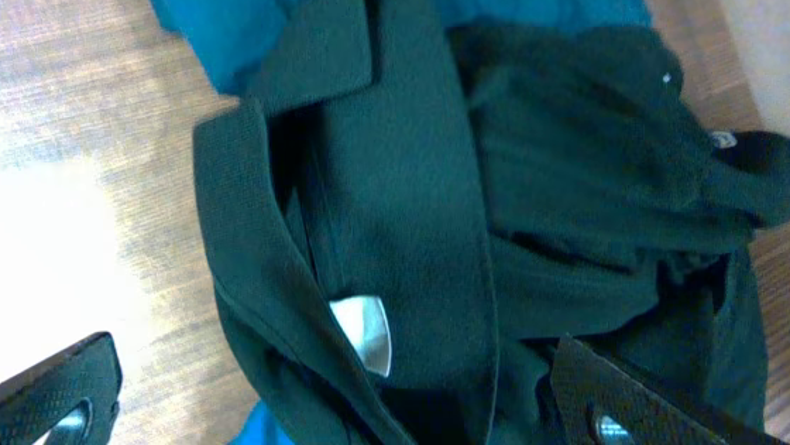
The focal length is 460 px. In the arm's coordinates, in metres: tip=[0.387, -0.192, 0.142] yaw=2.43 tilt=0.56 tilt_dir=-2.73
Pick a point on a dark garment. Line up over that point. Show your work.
Dark garment: at (474, 174)
Where the gripper would land: (308, 316)
Gap right in the image ≈ 0.059 m
Gap up in the image ≈ 0.045 m
Image right, in the arm's axes = (cos(yaw), sin(yaw)) = (cos(2.43), sin(2.43)) = (-0.757, 0.653)
Image up, in the arm's axes = (-sin(yaw), cos(yaw)) = (-0.653, -0.757)
Move = gap right × image right + gap up × image up = 0.059 × (-0.757, 0.653) + 0.045 × (-0.653, -0.757) = (-0.074, 0.004) m
Goal = tip + move = (0.387, -0.192) + (-0.074, 0.004) = (0.313, -0.188) m
Length of the move = √((-0.074)² + 0.004²) = 0.074 m
Lined up before the move (within 0.02 m)? 0.074 ≥ 0.02, so no
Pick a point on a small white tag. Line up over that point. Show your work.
Small white tag: at (359, 311)
Where the gripper would land: (308, 316)
Gap right in the image ≈ 0.023 m
Gap up in the image ≈ -0.004 m
Image right, in the arm's axes = (cos(yaw), sin(yaw)) = (cos(2.43), sin(2.43)) = (-0.757, 0.653)
Image up, in the arm's axes = (-sin(yaw), cos(yaw)) = (-0.653, -0.757)
Move = gap right × image right + gap up × image up = 0.023 × (-0.757, 0.653) + (-0.004) × (-0.653, -0.757) = (-0.015, 0.018) m
Goal = tip + move = (0.387, -0.192) + (-0.015, 0.018) = (0.372, -0.174) m
Length of the move = √((-0.015)² + 0.018²) = 0.023 m
Lined up before the move (within 0.02 m)? 0.023 ≥ 0.02, so no
